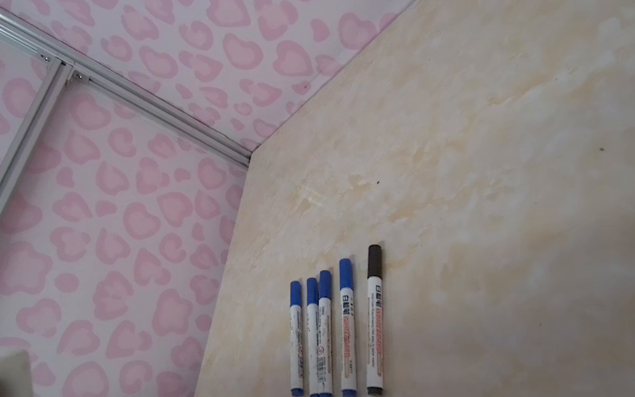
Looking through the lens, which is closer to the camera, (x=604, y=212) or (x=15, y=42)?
(x=604, y=212)

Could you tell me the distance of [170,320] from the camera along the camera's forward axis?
28.97 inches

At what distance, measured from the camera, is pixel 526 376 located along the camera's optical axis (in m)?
0.237

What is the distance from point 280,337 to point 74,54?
25.89 inches

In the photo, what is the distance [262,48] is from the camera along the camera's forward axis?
0.694 metres

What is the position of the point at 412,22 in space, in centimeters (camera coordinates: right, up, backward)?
(11.9, 20.6, -52.6)

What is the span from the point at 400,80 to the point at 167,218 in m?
0.545

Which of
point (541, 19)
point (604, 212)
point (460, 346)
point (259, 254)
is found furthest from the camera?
point (259, 254)

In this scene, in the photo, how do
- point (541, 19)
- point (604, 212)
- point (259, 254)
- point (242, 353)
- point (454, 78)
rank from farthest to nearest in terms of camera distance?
point (259, 254) > point (242, 353) > point (454, 78) > point (541, 19) > point (604, 212)

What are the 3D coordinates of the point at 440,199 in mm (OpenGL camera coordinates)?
(111, -3, -360)

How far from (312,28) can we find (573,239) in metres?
0.510

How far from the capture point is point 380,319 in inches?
13.75

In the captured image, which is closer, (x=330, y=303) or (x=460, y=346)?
(x=460, y=346)

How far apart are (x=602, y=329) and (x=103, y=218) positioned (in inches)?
30.16

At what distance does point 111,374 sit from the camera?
643mm

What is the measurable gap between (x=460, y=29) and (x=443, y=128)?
4.50 inches

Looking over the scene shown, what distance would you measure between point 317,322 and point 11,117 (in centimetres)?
66.2

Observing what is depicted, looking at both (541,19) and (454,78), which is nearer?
(541,19)

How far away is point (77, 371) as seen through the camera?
2.018ft

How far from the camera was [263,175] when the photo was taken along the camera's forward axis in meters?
0.763

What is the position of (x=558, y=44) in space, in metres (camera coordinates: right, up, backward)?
(0.189, 0.111, -0.330)

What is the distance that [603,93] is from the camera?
28.2cm

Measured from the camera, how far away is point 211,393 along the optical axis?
0.577m
